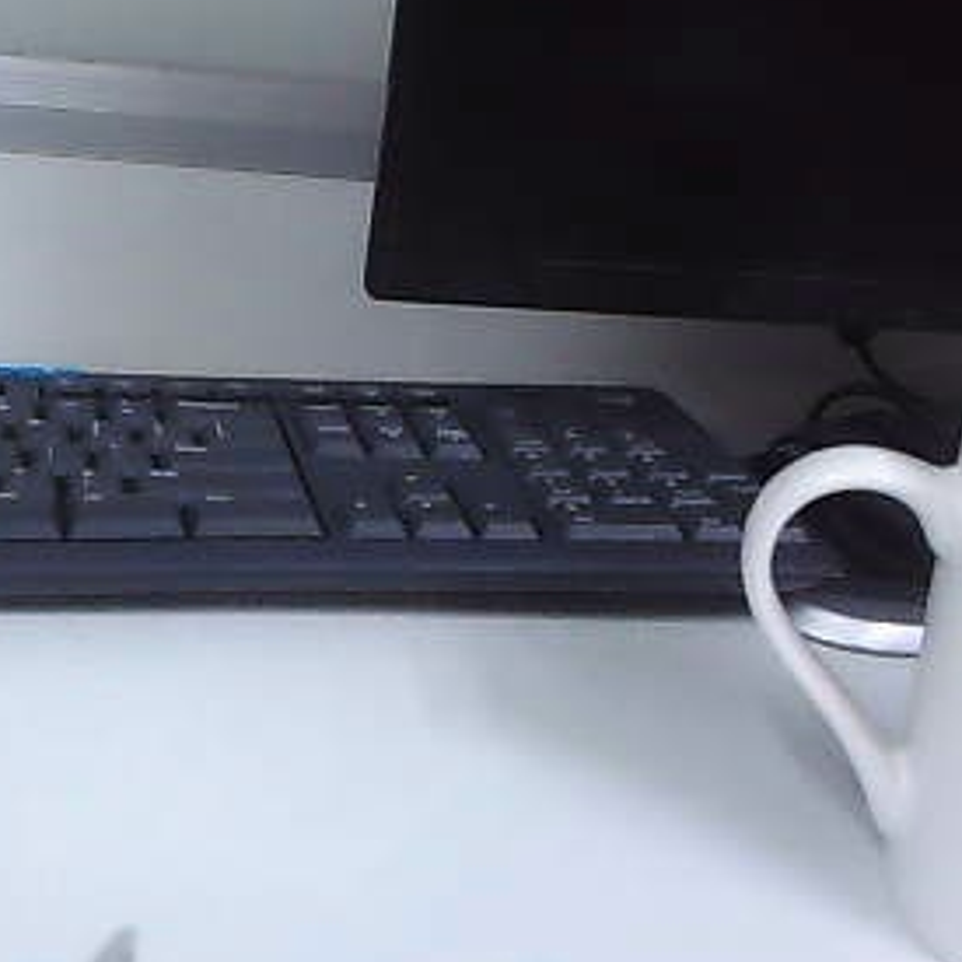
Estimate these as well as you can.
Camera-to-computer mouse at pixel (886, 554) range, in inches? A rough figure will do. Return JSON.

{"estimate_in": 19}

